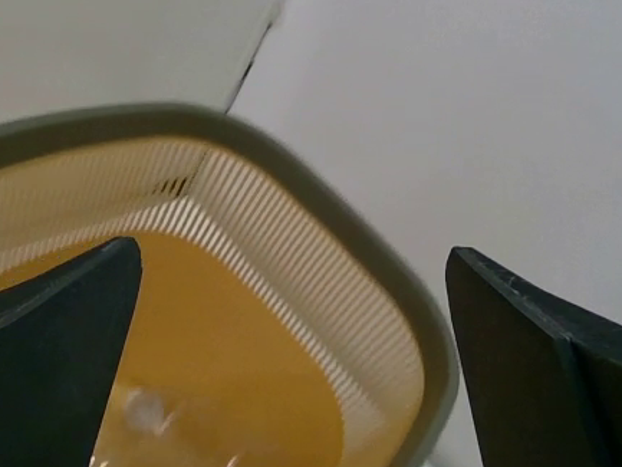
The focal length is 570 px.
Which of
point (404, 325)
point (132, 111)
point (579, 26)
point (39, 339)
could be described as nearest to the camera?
point (39, 339)

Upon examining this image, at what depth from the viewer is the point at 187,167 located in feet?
1.281

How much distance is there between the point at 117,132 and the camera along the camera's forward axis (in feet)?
1.099

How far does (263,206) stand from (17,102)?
274 mm

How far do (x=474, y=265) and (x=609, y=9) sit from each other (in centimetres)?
43.1

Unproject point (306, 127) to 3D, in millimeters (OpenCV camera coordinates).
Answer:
(-5, -127, 669)

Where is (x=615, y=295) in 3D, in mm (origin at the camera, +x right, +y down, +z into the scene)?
(275, 56, 511)

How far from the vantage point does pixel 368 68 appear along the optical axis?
1.968 feet

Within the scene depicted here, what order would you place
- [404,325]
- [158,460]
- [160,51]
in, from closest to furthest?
1. [404,325]
2. [158,460]
3. [160,51]

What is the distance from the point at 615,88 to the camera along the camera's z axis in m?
0.465

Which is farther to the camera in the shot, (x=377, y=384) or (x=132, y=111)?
(x=377, y=384)

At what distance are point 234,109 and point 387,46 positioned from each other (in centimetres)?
23.9

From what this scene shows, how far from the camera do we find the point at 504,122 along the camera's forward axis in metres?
0.529

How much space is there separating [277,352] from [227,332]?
4.5 centimetres

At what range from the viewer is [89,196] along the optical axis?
35.6 centimetres

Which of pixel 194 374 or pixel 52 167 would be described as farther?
pixel 194 374

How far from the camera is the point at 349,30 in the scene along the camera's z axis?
601mm

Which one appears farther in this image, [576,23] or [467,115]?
[467,115]

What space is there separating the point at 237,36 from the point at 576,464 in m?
0.632

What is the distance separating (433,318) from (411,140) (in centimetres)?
29.0

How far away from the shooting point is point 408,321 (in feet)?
1.172

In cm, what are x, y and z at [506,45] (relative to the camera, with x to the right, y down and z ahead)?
(18.1, -17.4, 50.9)

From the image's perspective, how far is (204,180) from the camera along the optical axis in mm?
400
